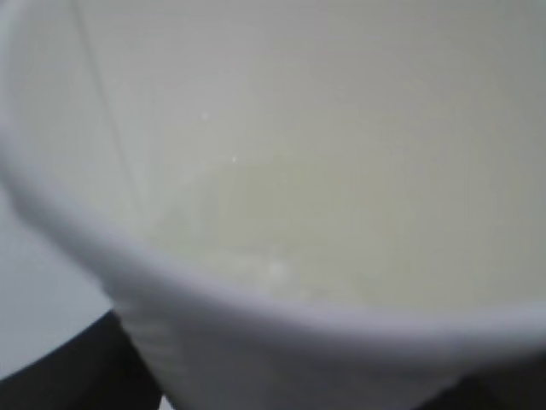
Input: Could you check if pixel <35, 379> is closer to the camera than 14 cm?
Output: Yes.
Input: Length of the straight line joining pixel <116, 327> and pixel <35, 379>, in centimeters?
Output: 1.9 cm.
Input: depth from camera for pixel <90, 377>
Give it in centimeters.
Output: 7.0 cm.
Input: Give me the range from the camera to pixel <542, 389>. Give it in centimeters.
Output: 6.5 cm.
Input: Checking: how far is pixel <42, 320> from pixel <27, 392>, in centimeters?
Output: 21.4 cm.
